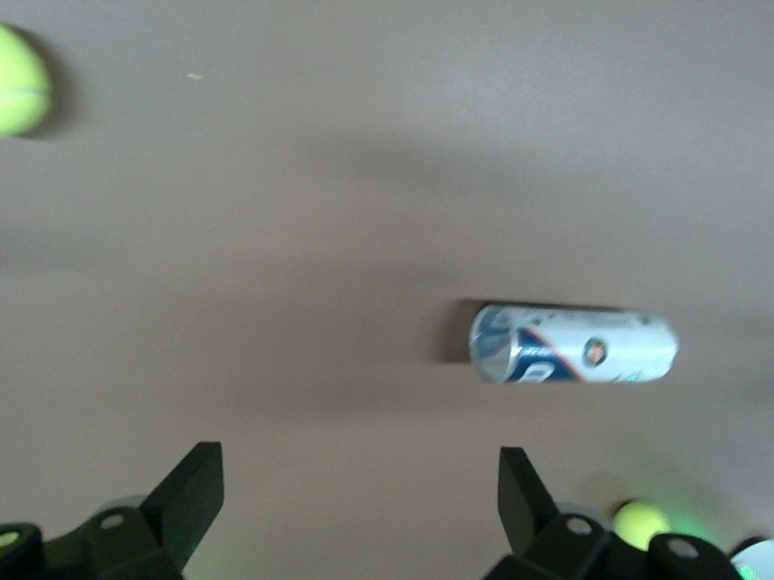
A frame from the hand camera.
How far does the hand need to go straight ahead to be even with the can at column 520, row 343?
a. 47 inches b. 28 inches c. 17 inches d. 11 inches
d
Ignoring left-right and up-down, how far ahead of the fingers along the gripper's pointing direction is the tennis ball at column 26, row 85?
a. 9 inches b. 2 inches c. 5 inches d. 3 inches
c
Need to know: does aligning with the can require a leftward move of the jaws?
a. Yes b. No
b
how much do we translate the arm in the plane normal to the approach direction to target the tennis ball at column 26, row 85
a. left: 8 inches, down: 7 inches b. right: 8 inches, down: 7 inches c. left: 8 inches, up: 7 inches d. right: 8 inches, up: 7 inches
c
